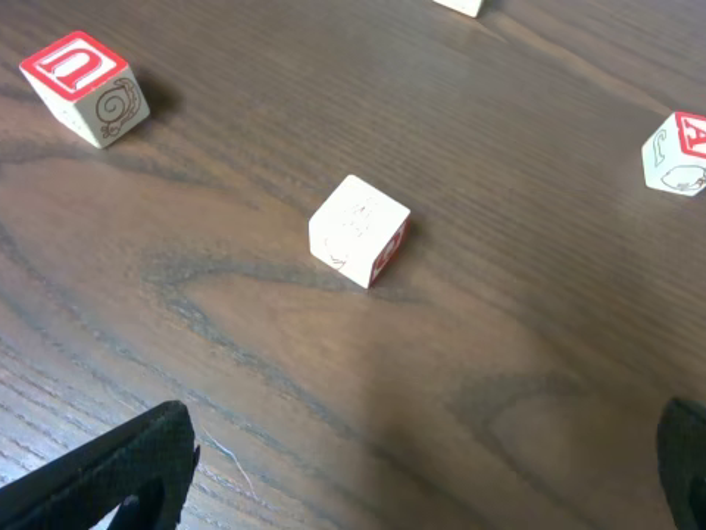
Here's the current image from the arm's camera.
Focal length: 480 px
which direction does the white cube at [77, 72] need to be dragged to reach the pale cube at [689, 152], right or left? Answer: Right
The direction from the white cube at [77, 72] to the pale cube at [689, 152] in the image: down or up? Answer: Down
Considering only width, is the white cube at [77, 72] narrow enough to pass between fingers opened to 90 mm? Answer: Yes
